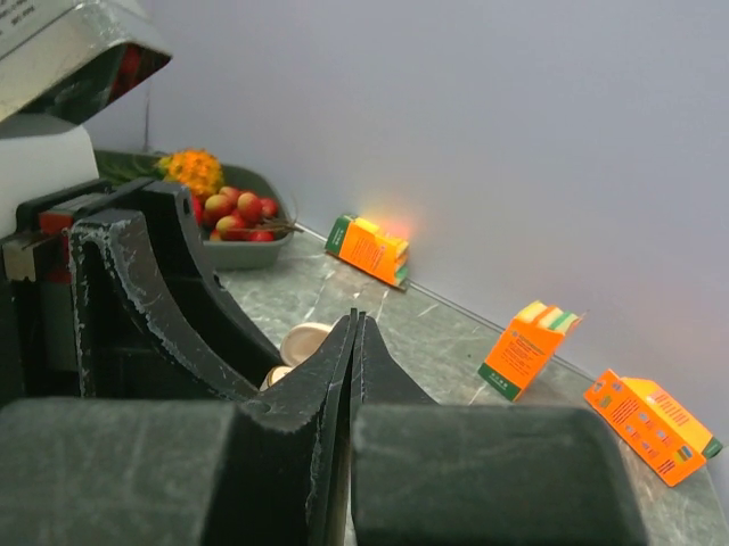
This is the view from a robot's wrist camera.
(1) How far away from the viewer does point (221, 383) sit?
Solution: Around 141 mm.
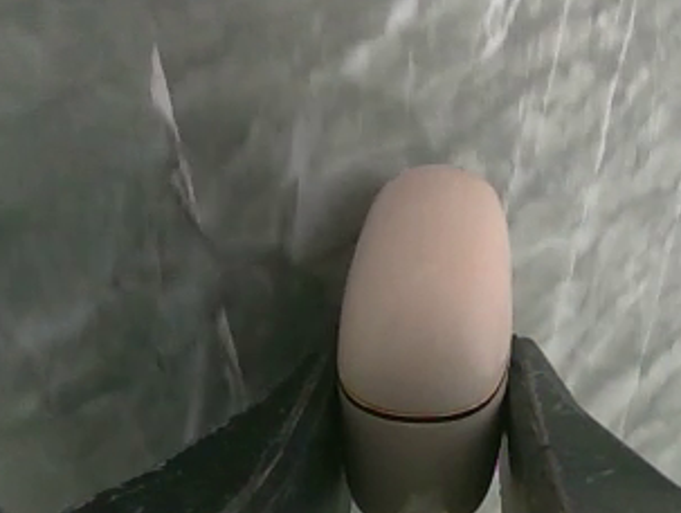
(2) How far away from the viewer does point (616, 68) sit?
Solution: Around 172 mm.
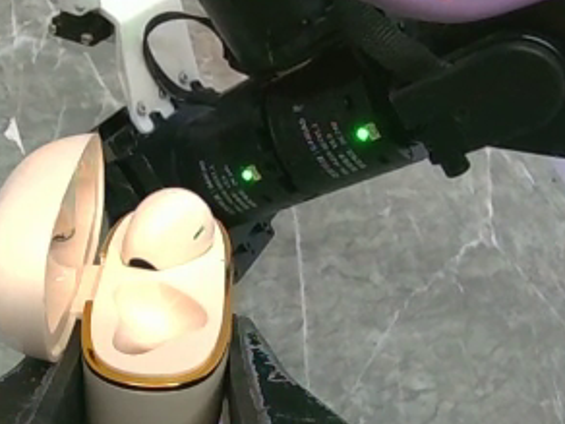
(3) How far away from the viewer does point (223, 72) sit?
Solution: Around 633 mm.
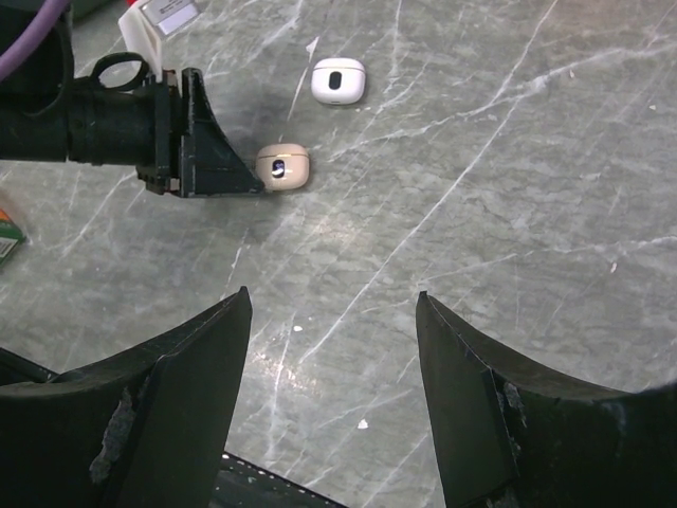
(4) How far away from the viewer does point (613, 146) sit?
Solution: Around 378 mm.
